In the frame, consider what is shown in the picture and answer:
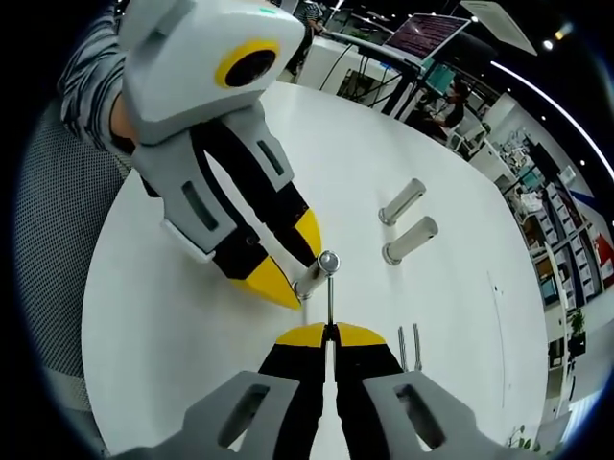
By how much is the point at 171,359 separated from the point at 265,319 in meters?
0.09

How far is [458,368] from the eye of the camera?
0.17 m

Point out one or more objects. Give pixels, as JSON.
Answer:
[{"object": "thin cotter pin", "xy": [328, 300]}]

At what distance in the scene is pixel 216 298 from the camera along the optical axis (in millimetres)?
134

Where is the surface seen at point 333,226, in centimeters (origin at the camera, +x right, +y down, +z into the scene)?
(1.4, -0.8, 20.6)

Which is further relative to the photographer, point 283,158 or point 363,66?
point 363,66

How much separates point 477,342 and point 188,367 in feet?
1.12

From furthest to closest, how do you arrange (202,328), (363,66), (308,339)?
(363,66) → (202,328) → (308,339)

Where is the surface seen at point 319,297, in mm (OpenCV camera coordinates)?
(0, 53, 164)

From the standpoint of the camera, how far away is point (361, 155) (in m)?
0.30

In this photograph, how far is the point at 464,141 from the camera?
95.01 inches

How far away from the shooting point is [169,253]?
13.5 cm

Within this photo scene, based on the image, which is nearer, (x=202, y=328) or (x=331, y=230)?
(x=202, y=328)

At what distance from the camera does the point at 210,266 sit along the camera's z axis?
5.70 inches

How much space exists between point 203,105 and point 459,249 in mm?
356

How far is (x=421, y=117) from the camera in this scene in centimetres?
173.2

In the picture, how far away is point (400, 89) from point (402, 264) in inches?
26.53

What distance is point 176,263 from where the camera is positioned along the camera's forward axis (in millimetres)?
134
